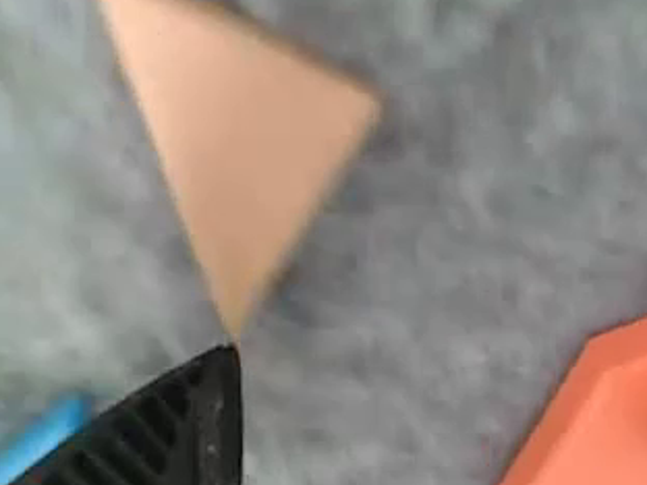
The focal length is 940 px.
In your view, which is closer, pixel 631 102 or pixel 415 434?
pixel 631 102

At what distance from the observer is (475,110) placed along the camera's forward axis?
0.321ft

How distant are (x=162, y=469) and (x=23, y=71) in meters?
0.04

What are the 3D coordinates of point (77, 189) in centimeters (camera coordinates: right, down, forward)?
(-2.7, -0.6, 10.4)

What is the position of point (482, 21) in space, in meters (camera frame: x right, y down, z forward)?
(0.016, -0.022, 0.093)

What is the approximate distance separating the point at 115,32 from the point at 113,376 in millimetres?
45

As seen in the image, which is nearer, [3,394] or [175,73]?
[175,73]

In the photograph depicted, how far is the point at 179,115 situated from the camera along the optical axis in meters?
0.10

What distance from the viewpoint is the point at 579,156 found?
0.10 meters

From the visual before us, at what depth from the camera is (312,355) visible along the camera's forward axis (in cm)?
11.3

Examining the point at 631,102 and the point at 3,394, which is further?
the point at 3,394

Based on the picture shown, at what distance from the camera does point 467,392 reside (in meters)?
0.12

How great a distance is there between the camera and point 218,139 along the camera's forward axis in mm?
97

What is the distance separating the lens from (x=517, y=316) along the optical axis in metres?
0.11

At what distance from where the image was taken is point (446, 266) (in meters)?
0.11

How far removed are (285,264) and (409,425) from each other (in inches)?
1.07
